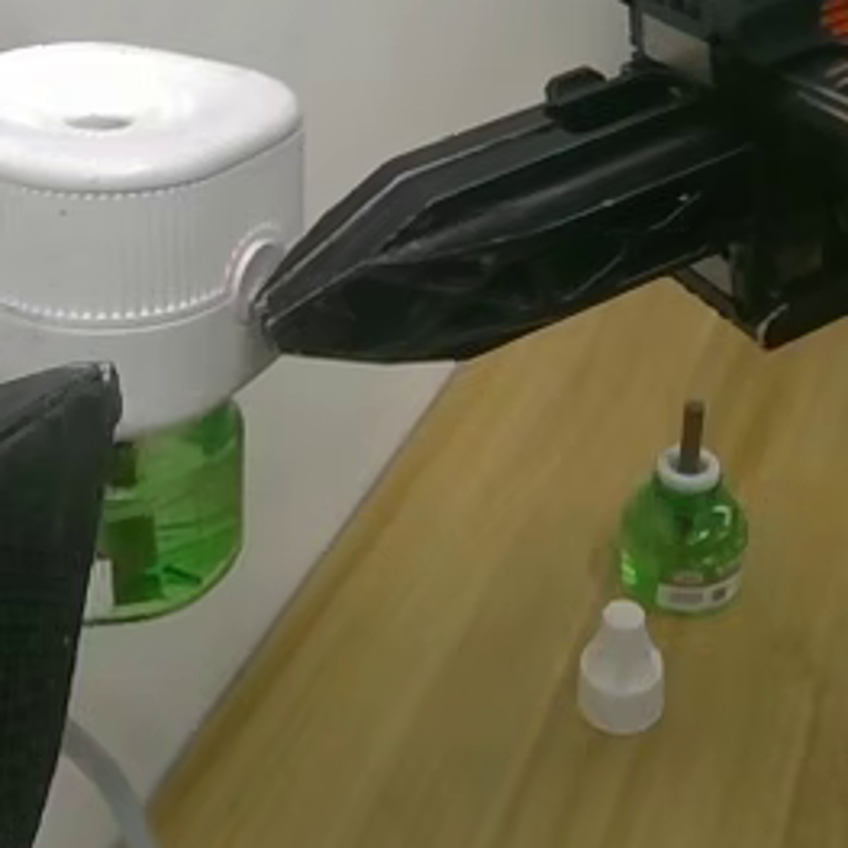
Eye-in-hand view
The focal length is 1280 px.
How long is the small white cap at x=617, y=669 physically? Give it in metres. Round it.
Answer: Roughly 0.04 m.
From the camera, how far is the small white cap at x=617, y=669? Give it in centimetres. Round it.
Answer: Somewhere near 38 cm.
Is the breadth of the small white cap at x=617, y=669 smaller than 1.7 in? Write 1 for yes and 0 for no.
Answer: 1
